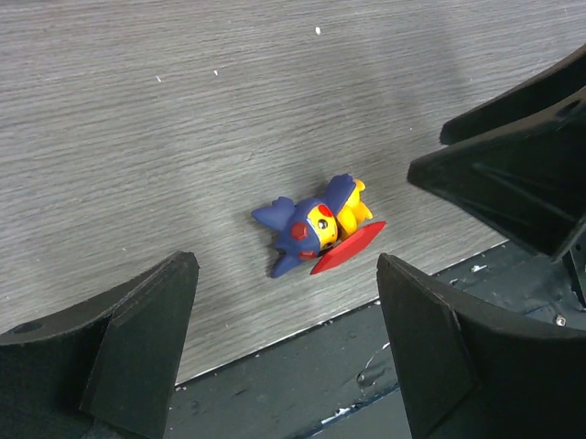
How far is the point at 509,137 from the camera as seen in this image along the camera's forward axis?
0.153 meters

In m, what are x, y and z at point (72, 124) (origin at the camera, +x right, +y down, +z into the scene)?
(-0.122, -0.053, 0.196)

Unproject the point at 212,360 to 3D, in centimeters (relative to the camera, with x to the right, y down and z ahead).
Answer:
(-4.7, 8.2, 20.9)

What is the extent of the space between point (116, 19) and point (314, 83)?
125 mm

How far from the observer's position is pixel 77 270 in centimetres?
19.1

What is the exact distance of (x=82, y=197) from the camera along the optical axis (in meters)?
0.195

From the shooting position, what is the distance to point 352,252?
0.217 m

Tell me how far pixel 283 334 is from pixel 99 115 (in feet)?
0.549

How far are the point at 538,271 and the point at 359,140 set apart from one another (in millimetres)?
188

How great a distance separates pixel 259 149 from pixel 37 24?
0.453 ft

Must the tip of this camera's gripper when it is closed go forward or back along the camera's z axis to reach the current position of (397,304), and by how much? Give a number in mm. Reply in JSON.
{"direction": "back", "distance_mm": 29}

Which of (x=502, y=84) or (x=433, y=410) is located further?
(x=502, y=84)

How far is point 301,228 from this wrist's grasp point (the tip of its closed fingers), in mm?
52

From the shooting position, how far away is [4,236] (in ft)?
0.598

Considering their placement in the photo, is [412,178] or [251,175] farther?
[251,175]

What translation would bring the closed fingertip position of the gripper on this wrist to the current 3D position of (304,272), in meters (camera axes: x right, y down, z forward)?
(0.010, 0.014, 0.082)

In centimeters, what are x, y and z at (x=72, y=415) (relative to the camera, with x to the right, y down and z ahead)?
(-4.2, 3.7, 6.8)

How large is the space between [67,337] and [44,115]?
17.5cm

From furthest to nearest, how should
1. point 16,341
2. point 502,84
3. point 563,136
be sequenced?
point 502,84 → point 563,136 → point 16,341

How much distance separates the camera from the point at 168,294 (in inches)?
4.52

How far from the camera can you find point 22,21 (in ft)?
0.631

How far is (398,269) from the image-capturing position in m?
0.123

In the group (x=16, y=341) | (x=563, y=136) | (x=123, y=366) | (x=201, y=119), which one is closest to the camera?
(x=16, y=341)

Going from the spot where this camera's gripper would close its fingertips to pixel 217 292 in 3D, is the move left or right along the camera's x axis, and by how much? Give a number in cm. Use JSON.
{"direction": "left", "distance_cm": 4.2}

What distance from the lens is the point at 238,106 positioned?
0.742 feet

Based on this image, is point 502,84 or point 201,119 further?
point 502,84

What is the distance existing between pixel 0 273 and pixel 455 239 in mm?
286
